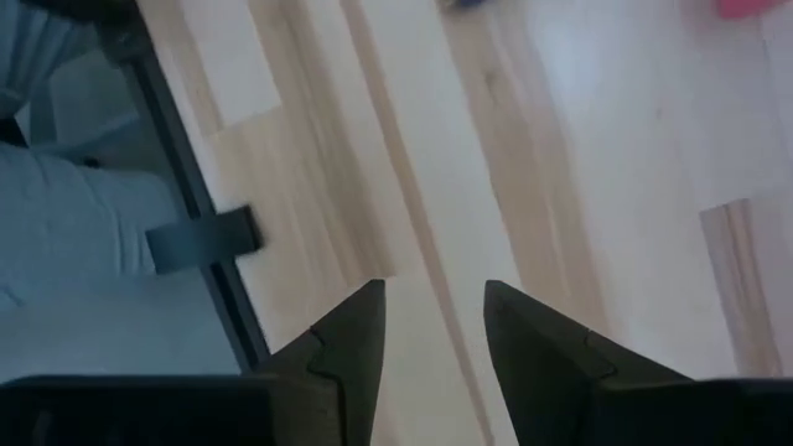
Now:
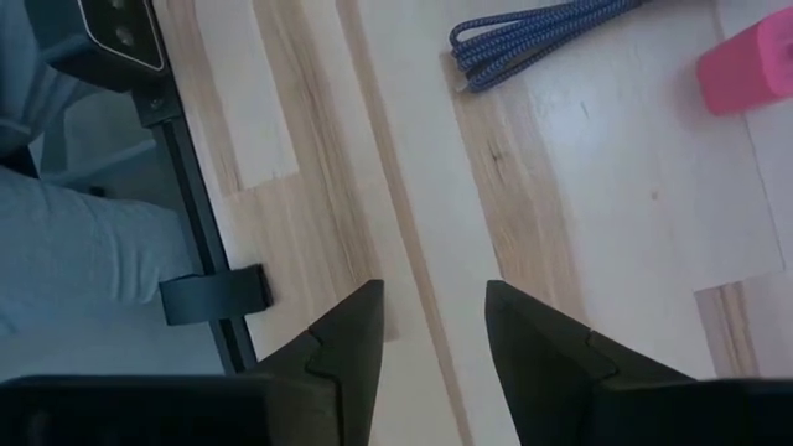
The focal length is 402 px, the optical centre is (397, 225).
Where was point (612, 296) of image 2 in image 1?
[614, 220]
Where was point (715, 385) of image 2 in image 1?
on the gripper
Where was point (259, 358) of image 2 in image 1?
[254, 303]
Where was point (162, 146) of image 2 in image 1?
[136, 89]
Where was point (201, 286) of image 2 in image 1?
[188, 232]
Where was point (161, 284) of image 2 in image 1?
[148, 234]
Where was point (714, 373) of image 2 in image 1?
[717, 293]
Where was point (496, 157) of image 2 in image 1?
[489, 78]
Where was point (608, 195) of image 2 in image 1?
[610, 113]
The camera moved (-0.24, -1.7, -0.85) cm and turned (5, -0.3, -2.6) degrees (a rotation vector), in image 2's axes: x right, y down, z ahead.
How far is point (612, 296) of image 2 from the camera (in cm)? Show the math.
Same point in image 1: (614, 220)
Lens distortion: small
Corrected for the turn = (614, 220) rotated by (-5, 0.3, 2.6) degrees = (617, 265)
Disparity in y = 265 - 296 = -31 px
Pixels from centre = 265 - 225 = 40 px
Depth = (focal length * move down - pixels from centre * move ahead) / disparity = (402 * (-1.7) - 40 * (-0.85)) / (-31) = (-683.4 - (-34)) / (-31) = -649.4 / (-31) = 20.9 cm
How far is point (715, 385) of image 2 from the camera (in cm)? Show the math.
Same point in image 1: it moves with the camera, so can't triangulate
Depth by eye ~ 3.9 cm
